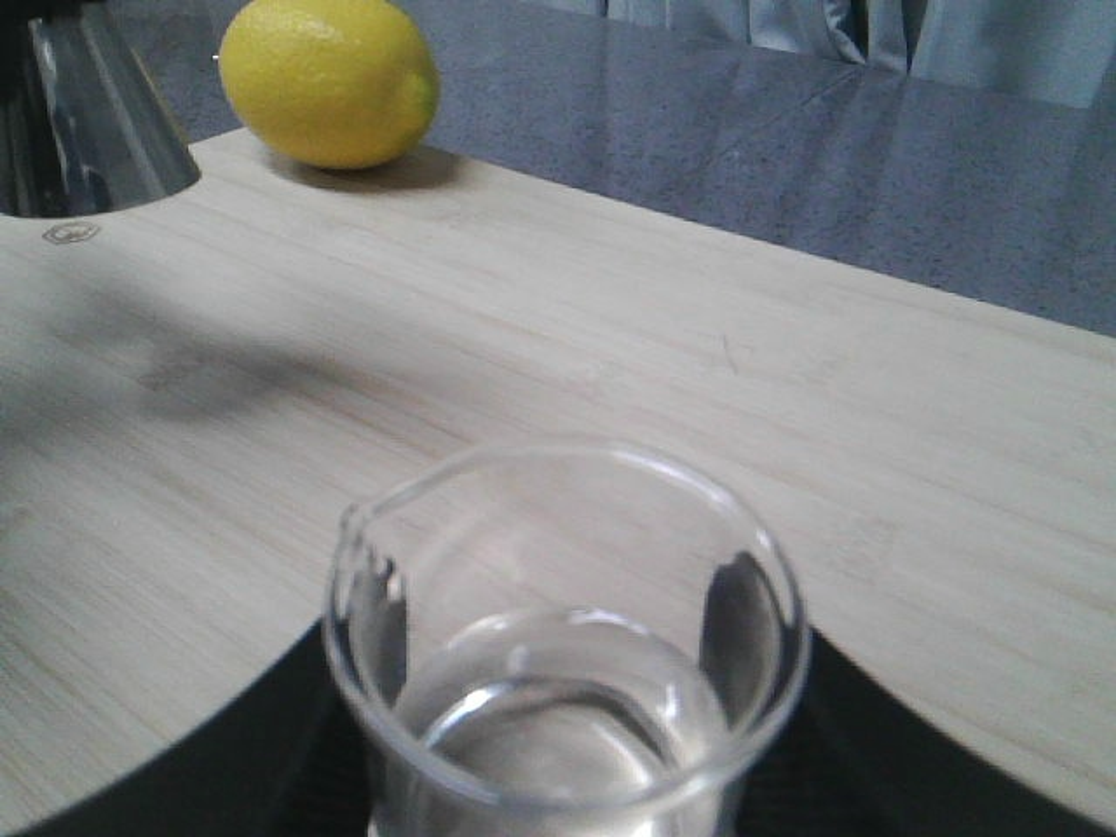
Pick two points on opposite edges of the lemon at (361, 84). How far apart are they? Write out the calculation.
Actual size ≈ 7.7 cm
Edge pixels: (224, 84), (438, 84)
Size in the image = 438 - 224 = 214 px
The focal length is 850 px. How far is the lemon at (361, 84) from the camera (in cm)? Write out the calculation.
Distance = focal length * actual size / size in the image = 850 * 7.7 / 214 = 30.6 cm
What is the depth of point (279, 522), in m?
0.179
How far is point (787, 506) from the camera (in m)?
0.185
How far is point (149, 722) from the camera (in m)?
0.141
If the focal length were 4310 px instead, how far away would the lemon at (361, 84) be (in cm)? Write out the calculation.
Distance = focal length * actual size / size in the image = 4310 * 7.7 / 214 = 155.1 cm
